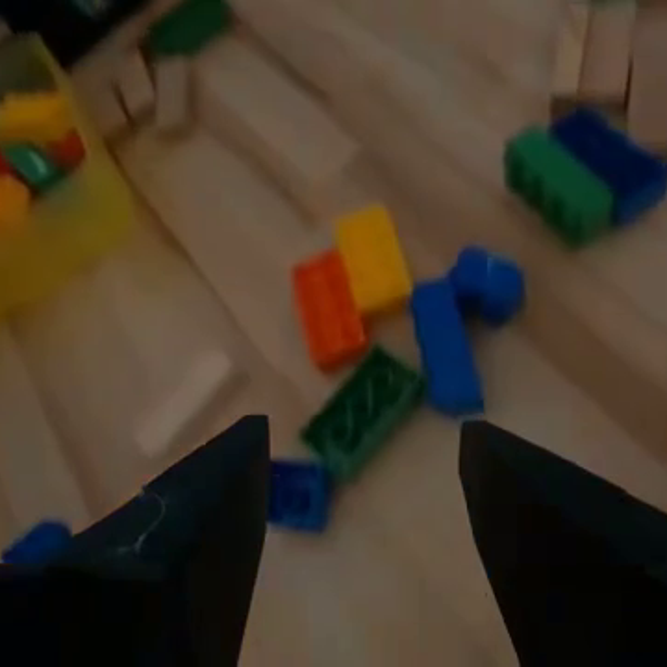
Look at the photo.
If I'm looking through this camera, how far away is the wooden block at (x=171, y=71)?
482 mm
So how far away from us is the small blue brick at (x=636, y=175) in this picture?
298 mm
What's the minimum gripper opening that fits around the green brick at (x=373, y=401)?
34 mm
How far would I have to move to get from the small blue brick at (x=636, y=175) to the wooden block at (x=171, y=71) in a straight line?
357 mm
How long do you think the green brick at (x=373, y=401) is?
62 mm
